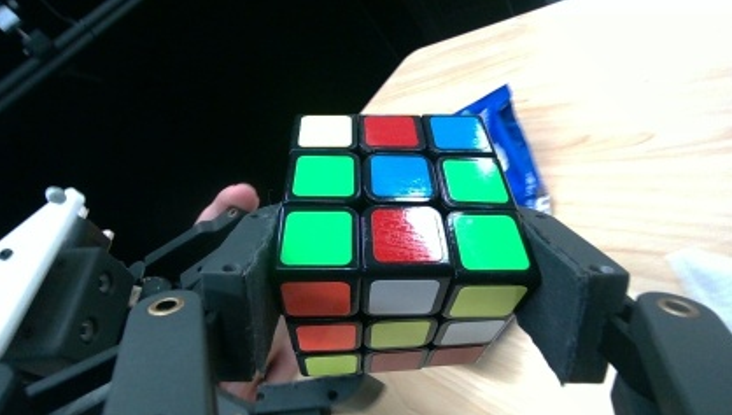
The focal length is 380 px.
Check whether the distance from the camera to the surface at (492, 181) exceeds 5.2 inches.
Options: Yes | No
No
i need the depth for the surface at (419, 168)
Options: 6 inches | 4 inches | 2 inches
4 inches
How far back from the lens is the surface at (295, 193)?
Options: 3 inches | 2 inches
3 inches
